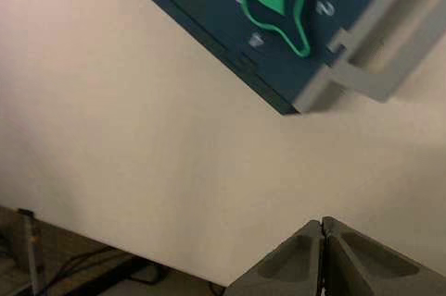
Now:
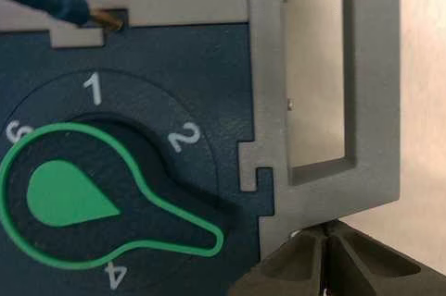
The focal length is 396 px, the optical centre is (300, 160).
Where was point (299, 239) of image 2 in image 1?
on the gripper
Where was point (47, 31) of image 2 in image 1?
out of view
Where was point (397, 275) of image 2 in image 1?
on the gripper
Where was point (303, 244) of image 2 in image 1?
on the gripper
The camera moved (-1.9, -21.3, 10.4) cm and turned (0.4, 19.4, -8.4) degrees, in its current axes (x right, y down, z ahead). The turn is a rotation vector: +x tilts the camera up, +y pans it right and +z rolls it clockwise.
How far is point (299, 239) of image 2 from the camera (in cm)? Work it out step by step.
In image 1: it moves with the camera, so can't triangulate
Depth ≈ 11.4 cm
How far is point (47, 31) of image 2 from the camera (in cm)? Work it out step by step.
In image 1: out of view, so can't triangulate
Depth ≈ 11.4 cm
